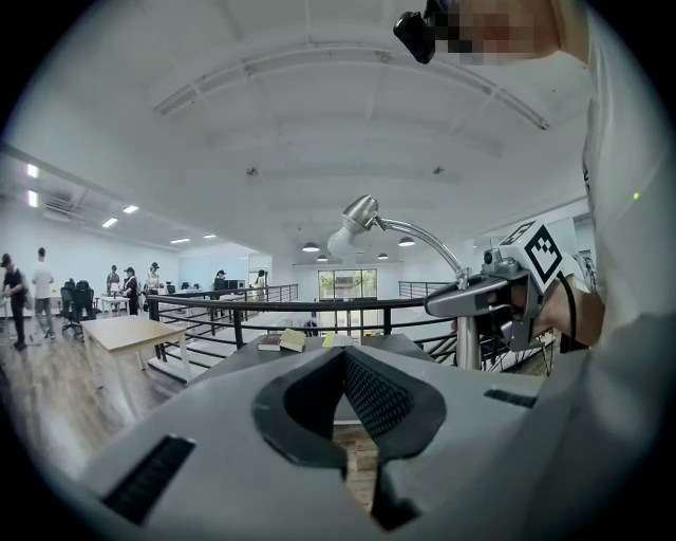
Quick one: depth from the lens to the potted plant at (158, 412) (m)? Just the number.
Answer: Not in frame.
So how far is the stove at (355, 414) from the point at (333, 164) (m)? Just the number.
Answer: No stove in view.
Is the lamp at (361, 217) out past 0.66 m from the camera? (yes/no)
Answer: No.
